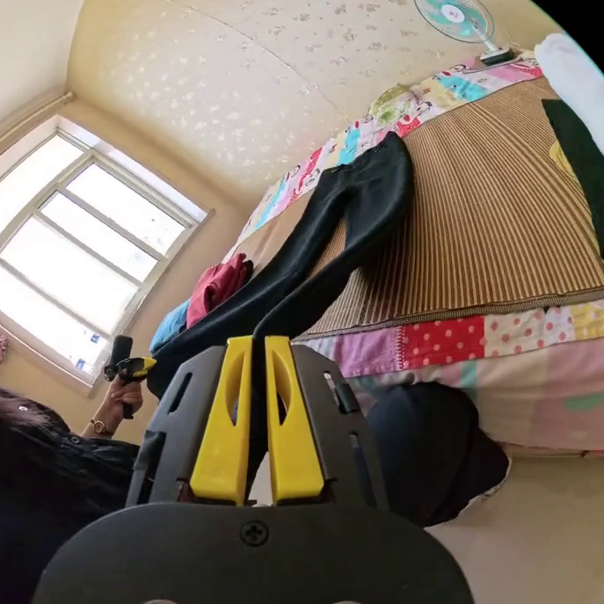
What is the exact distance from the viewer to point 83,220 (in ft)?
4.75

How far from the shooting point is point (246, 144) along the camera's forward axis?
168.5cm

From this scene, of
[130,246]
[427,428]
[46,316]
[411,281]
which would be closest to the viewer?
[427,428]

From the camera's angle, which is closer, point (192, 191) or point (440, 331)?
point (440, 331)

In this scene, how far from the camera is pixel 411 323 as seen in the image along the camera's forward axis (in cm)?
30.8

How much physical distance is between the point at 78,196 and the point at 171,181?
2.746ft

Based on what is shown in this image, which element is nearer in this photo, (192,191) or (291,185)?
(291,185)

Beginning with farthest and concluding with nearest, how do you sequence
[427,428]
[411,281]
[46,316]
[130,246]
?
[130,246], [46,316], [411,281], [427,428]

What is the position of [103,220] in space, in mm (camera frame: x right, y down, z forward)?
(-1570, -757, 1551)

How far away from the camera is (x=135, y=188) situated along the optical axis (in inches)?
71.08

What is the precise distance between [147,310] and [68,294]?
2.162 feet

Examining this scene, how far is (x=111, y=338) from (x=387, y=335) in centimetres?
184.9

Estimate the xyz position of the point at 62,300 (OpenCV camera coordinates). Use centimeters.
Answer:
(-171.8, -9.8, 124.4)

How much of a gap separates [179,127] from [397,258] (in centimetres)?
215.4

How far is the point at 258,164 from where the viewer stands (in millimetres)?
1816

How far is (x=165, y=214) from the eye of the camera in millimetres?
1984

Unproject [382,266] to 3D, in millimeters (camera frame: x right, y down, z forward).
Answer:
(136, -61, 413)

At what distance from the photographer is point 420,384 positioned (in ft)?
0.93

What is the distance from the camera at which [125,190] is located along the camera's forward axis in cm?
175.5

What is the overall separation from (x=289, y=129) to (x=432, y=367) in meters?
1.79

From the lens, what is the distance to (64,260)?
1.30 metres

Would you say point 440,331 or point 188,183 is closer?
point 440,331

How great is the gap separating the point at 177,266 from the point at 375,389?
6.079 feet
